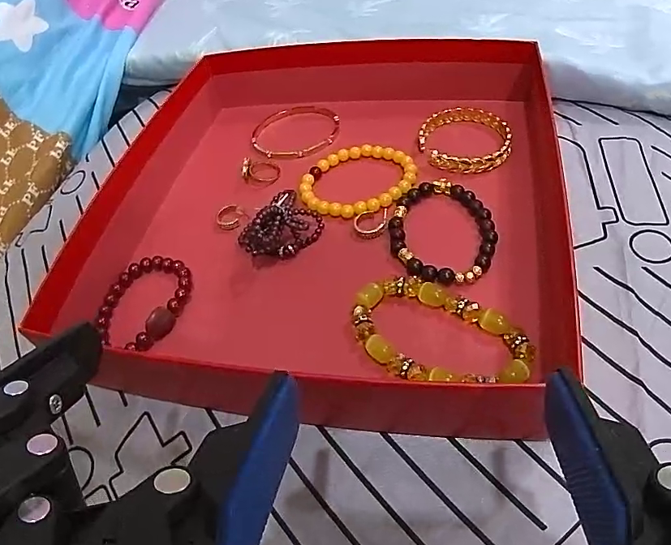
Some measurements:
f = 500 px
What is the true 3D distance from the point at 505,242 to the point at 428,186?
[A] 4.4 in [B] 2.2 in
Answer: B
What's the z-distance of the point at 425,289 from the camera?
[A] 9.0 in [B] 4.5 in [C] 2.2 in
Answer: A
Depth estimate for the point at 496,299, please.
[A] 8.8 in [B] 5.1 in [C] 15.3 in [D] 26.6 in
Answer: A
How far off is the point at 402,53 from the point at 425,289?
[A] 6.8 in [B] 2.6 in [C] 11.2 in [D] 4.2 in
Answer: A
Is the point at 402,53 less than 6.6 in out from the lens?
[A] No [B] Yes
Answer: A
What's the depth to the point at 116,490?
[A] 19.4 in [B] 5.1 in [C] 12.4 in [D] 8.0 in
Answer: D
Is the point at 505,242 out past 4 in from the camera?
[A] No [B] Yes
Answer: B
